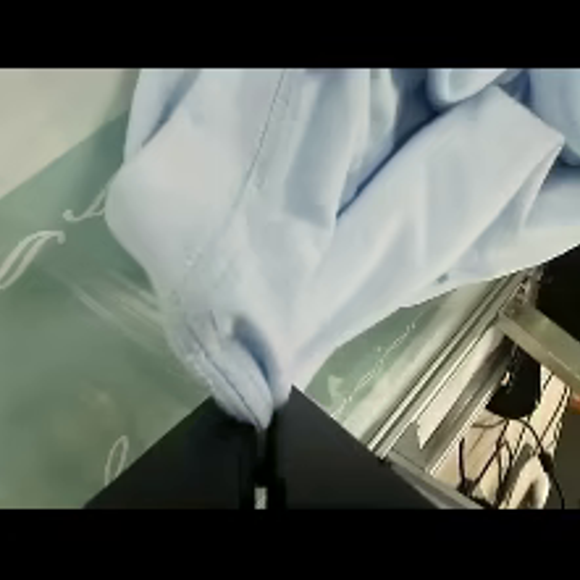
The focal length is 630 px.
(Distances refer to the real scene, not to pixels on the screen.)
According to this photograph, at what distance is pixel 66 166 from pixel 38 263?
30 mm

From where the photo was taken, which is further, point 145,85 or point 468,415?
point 468,415

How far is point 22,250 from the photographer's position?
178mm

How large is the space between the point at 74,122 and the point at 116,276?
0.06 metres

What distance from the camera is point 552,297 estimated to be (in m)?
0.56

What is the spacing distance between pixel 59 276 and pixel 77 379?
4.2 centimetres

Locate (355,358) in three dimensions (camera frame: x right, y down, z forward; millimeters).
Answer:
(39, 41, 381)

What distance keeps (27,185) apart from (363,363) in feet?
0.85

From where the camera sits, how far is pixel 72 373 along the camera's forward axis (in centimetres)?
21.3

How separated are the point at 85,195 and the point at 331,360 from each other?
20.4 centimetres

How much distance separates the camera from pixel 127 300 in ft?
0.72

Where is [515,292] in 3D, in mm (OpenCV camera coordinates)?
(193, 2, 546)

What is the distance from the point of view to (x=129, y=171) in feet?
0.61

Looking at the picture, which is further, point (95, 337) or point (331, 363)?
point (331, 363)

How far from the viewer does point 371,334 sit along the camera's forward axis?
38.3cm

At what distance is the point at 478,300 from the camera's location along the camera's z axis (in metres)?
0.51

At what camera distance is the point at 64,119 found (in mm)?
171

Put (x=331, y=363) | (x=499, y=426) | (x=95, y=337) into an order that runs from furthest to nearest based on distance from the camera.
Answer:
(x=499, y=426)
(x=331, y=363)
(x=95, y=337)

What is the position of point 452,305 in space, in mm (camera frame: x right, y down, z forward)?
(121, 12, 472)

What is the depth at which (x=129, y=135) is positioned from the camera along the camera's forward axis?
18.5 centimetres

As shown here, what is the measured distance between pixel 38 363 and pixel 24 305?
0.02 metres

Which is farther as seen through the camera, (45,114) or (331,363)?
(331,363)

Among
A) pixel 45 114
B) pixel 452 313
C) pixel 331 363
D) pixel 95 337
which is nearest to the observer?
pixel 45 114
